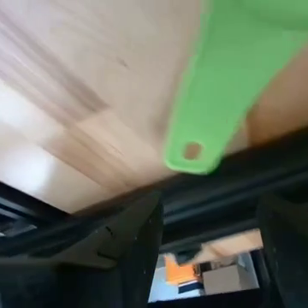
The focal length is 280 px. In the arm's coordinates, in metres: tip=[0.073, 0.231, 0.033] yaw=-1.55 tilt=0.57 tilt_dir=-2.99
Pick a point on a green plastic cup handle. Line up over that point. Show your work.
Green plastic cup handle: pixel (234, 86)
Going straight down, the gripper lands at: (200, 133)
Gap right in the picture ~ 0.013 m
Gap up in the picture ~ 0.024 m
Picture right, in the arm's axes = (cos(yaw), sin(yaw)) = (cos(-1.55), sin(-1.55)) = (0.021, -1.000)
Picture up, in the arm's axes = (-sin(yaw), cos(yaw)) = (1.000, 0.021)
Move = gap right * picture right + gap up * picture up = 0.013 * (0.021, -1.000) + 0.024 * (1.000, 0.021) = (0.024, -0.012) m
New position = tip + move = (0.073, 0.231) + (0.024, -0.012) = (0.097, 0.219) m
Length of the move = sqrt(0.024**2 + (-0.012)**2) = 0.027 m
Lined up to begin with (within 0.02 m)? 0.027 >= 0.02, so no
